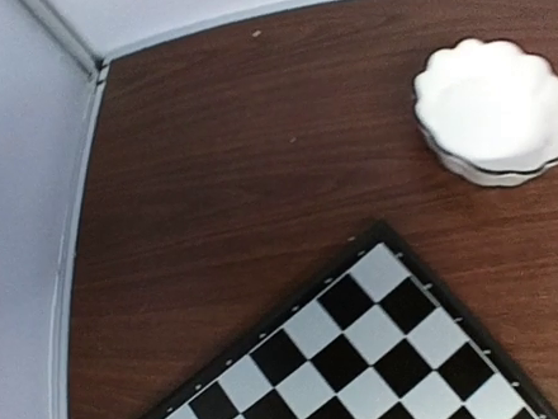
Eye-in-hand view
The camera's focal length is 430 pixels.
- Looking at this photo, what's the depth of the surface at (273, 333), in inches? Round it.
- approximately 12 inches
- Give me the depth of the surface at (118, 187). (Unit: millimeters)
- approximately 423 millimeters
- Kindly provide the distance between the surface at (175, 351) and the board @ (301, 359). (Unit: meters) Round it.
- approximately 0.11 meters
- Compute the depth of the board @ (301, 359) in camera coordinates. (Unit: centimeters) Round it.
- approximately 29 centimeters
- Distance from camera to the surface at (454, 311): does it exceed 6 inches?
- yes
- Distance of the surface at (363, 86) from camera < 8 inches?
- no
